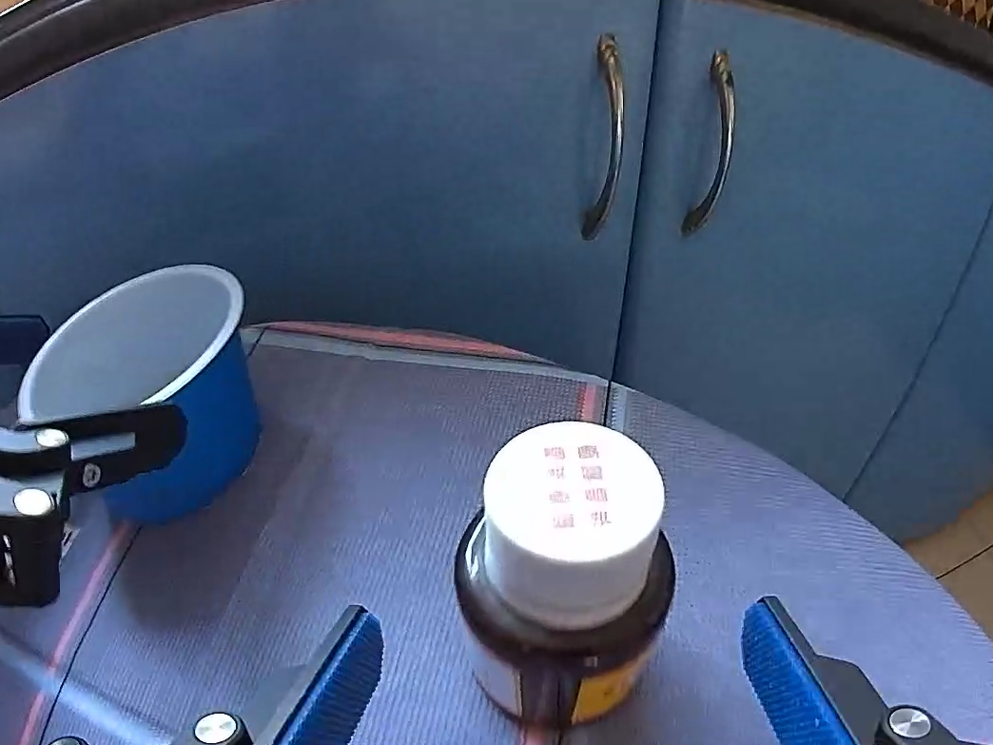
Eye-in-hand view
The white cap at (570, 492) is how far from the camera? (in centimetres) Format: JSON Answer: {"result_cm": 9.4}
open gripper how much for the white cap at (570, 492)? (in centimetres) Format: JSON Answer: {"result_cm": 2.8}
